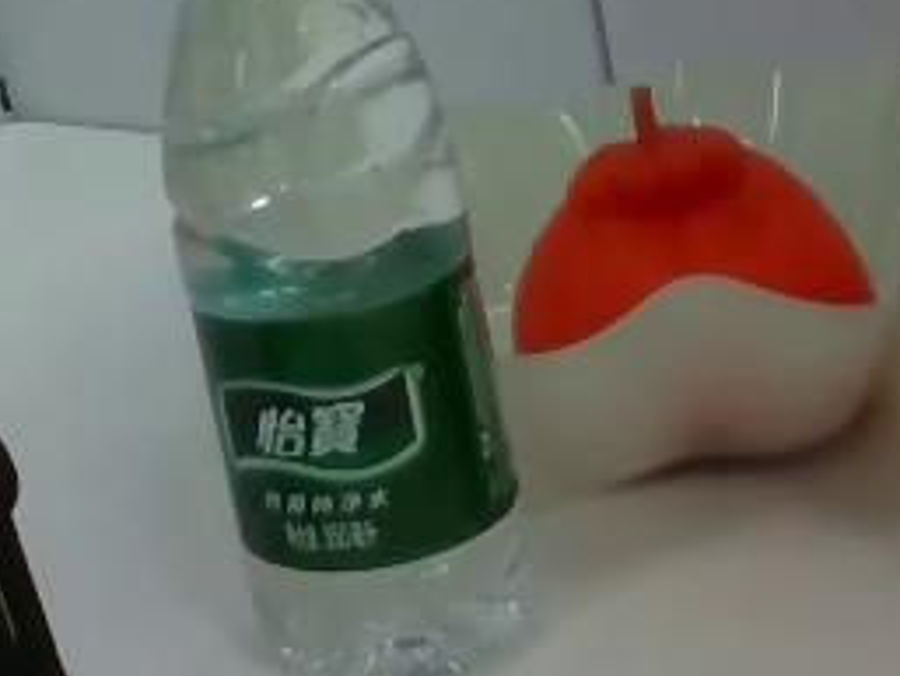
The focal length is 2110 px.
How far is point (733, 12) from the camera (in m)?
0.686
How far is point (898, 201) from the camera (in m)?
0.572
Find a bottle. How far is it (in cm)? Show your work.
Pixel: (306, 152)
Opposite edges: (185, 272), (467, 220)
Span in pixels = sqrt((467 - 185)^2 + (272 - 220)^2) = 287 px
Physical span ≈ 5.7 cm
Distance = focal length * physical span / span in pixels = 2110 * 5.7 / 287 = 41.9 cm
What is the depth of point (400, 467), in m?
0.414
